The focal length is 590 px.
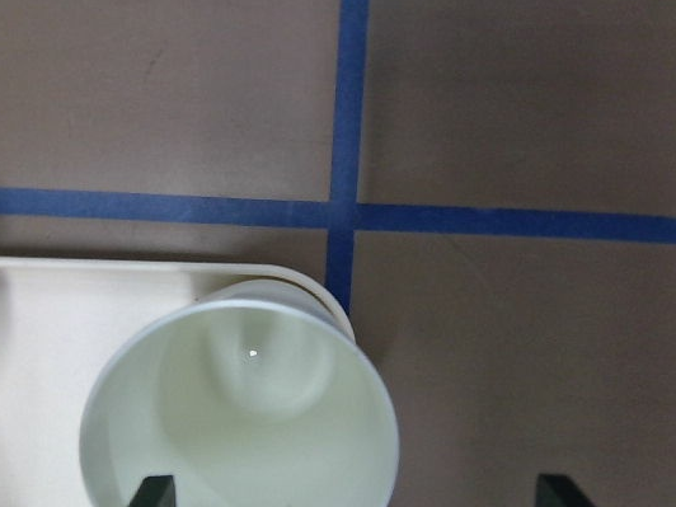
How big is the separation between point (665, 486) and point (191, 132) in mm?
231

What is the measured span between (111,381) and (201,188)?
88mm

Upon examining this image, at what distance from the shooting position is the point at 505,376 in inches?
8.99

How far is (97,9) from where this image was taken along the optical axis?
20.3cm

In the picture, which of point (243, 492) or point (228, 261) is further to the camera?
point (228, 261)

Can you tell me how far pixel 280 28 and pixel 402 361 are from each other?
12.9 centimetres

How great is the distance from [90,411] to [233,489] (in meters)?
0.066

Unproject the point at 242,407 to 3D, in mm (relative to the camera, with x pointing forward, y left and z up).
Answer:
(223, 37, -59)

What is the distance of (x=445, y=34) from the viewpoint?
210mm

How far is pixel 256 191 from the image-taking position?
0.703 feet

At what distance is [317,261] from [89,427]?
10.2 centimetres

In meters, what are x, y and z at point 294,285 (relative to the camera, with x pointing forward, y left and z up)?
(0.212, 0.016, -0.012)

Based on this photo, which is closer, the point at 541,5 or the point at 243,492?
the point at 243,492

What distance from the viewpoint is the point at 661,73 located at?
215 millimetres

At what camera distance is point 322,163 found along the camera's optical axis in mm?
214

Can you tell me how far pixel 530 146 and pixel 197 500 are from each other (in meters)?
0.165

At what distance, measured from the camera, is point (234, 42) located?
8.15 inches

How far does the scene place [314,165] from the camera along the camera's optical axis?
0.214m

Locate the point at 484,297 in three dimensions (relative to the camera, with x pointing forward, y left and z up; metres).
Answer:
(0.224, -0.055, -0.017)

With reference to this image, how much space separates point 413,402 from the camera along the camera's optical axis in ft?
0.749

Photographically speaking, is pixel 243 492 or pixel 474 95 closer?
pixel 243 492
